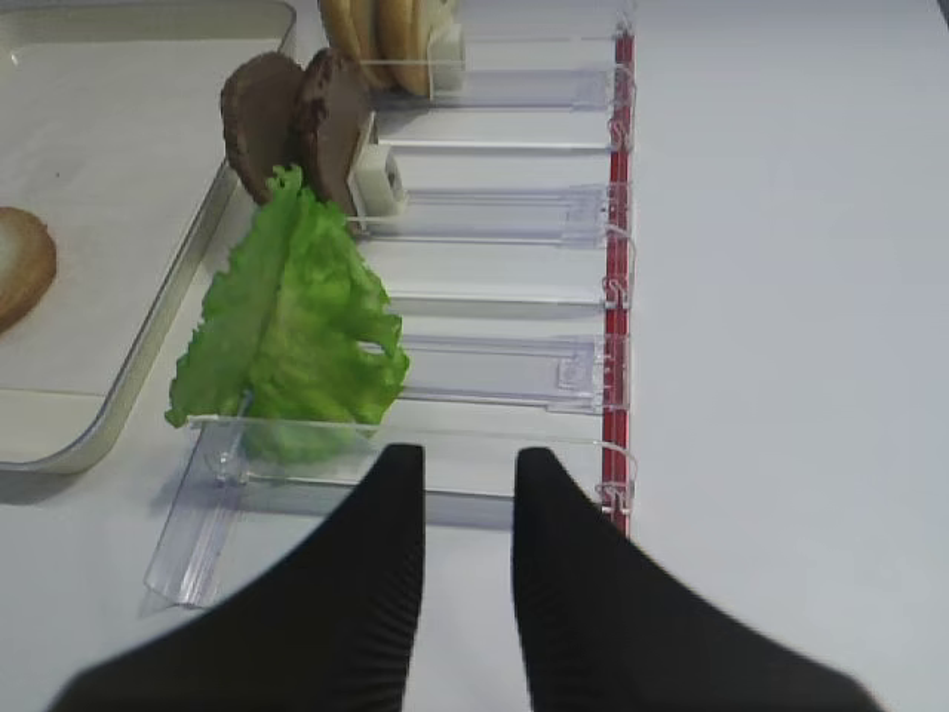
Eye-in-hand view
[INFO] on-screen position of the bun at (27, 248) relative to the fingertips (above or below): above
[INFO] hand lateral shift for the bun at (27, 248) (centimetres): 24 to the left
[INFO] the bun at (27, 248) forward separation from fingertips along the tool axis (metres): 0.28
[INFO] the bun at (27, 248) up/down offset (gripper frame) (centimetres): 3 down
